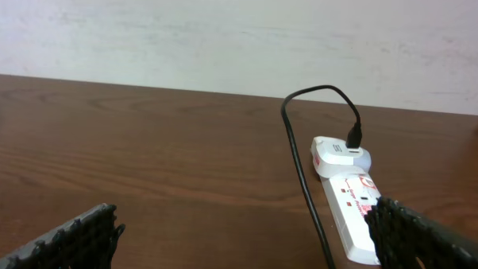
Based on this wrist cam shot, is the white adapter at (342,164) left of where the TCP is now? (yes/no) no
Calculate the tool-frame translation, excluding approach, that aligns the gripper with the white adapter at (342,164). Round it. It's 13 centimeters right and 10 centimeters down in the gripper's frame.
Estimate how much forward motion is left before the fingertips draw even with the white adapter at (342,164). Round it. The white adapter at (342,164) is 21 centimeters ahead.
